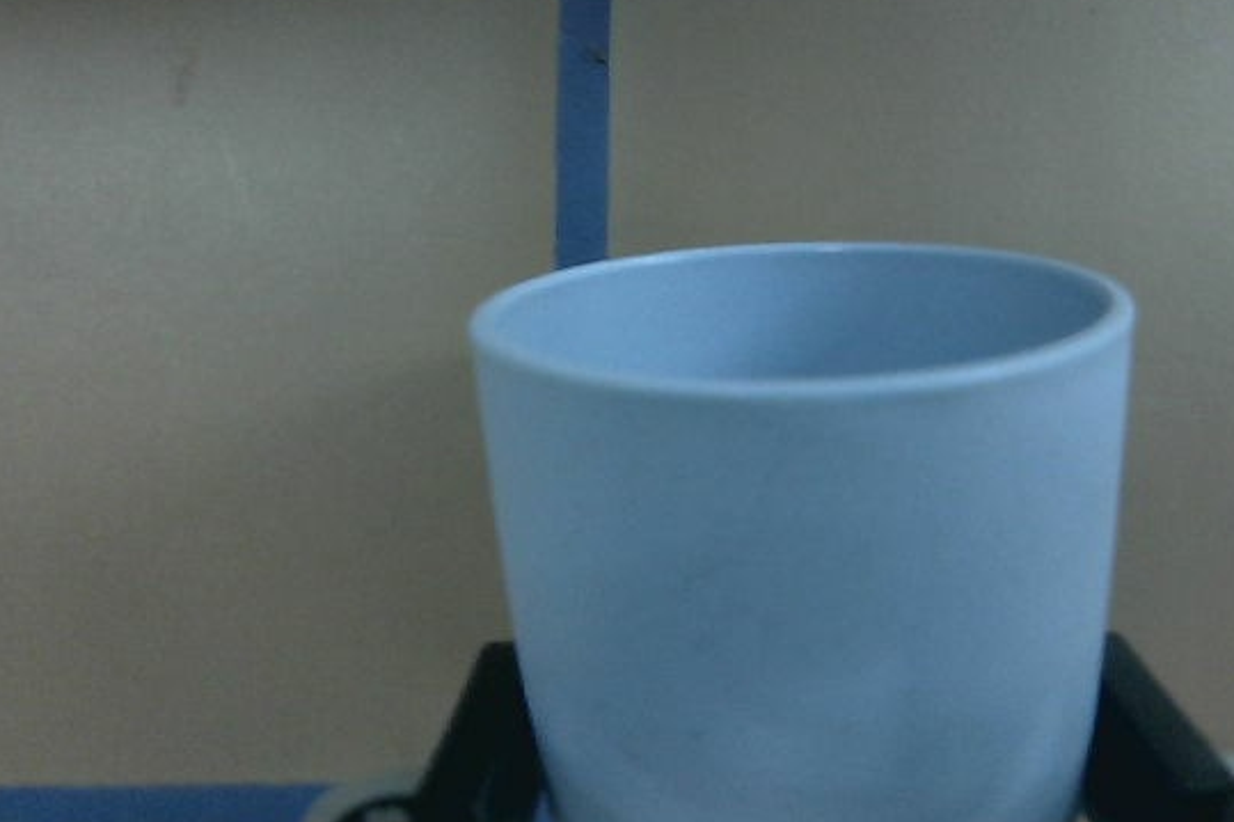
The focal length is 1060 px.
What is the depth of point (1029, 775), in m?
0.140
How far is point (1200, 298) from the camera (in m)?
0.222
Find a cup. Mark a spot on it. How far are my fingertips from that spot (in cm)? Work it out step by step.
Where the fingertips would meet: at (797, 678), depth ≈ 16.0 cm
Cup: at (807, 525), depth ≈ 12.8 cm
Forward = object depth − fingertip depth = 12.8 − 16.0 = -3.2 cm
Right of the fingertips ≈ -0.1 cm
Down from the fingertips ≈ -3.0 cm
Distance = √(forward² + right² + down²) = √((-3.2)² + (-0.1)² + (-3.0)²) = 4.4 cm
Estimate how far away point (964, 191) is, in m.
0.216
